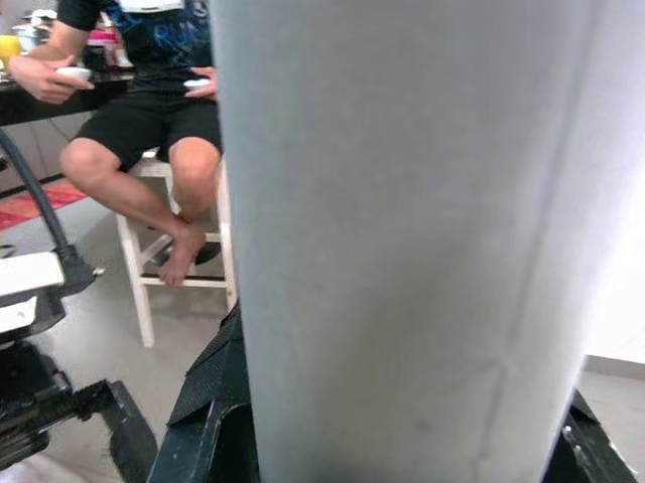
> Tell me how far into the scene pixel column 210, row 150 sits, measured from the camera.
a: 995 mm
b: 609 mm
a: 995 mm
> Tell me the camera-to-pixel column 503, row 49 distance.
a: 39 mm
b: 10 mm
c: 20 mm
a: 39 mm
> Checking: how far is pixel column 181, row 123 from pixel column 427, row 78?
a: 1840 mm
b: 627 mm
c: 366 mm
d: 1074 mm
d: 1074 mm
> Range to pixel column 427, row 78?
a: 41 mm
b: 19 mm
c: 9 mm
a: 41 mm
